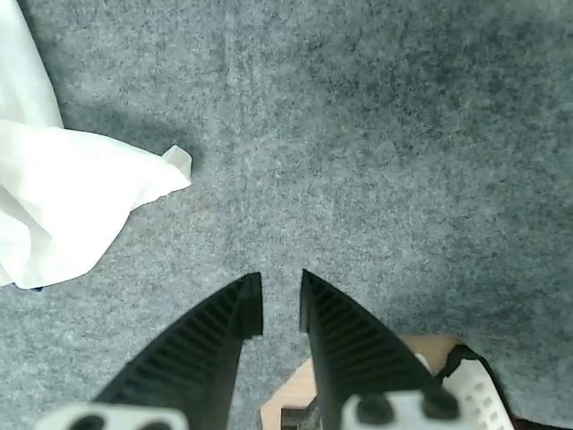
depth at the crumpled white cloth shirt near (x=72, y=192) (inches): 7.4
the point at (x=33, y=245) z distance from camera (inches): 7.8
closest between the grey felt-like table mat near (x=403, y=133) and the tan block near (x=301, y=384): grey felt-like table mat
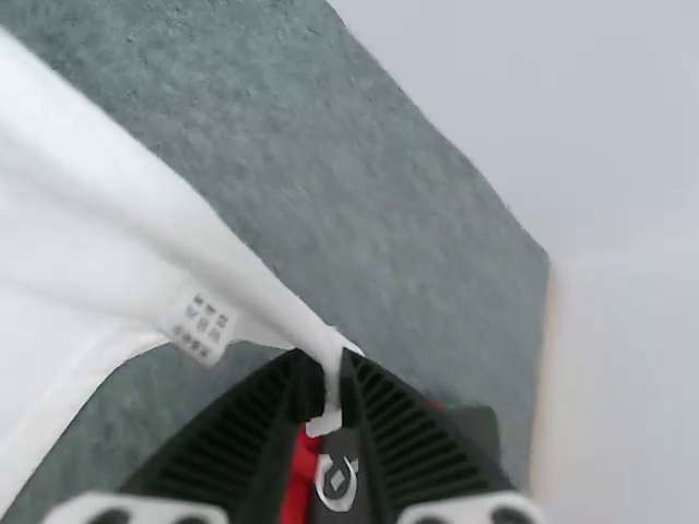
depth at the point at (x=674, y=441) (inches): 17.2
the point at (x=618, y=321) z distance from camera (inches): 20.6
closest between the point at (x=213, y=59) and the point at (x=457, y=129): point at (x=213, y=59)
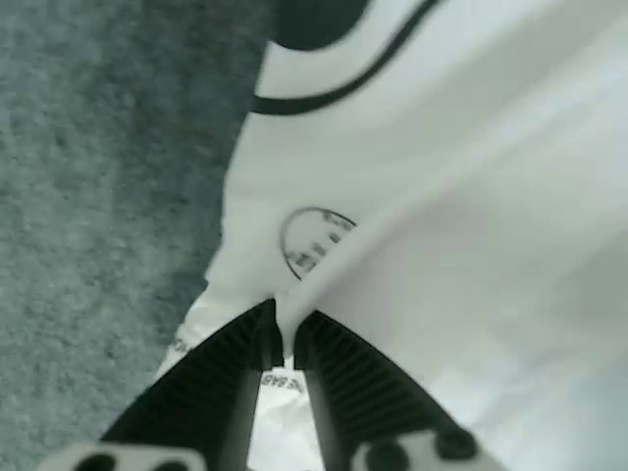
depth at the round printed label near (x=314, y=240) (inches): 5.8
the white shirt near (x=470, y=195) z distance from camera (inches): 5.5
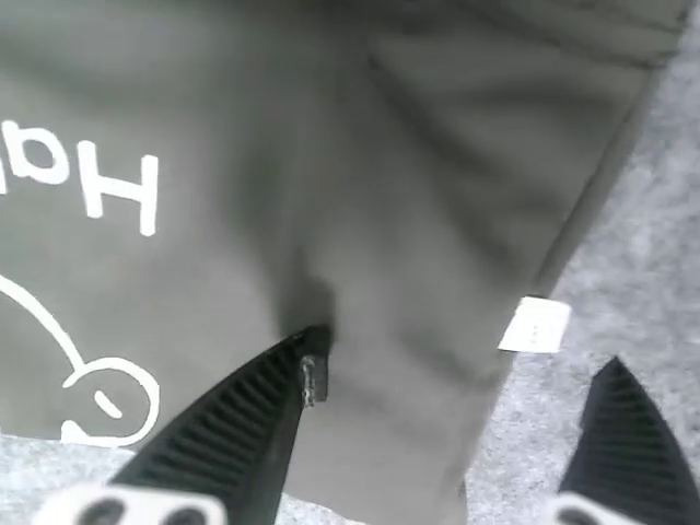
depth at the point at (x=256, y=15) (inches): 4.6
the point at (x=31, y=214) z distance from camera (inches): 5.5
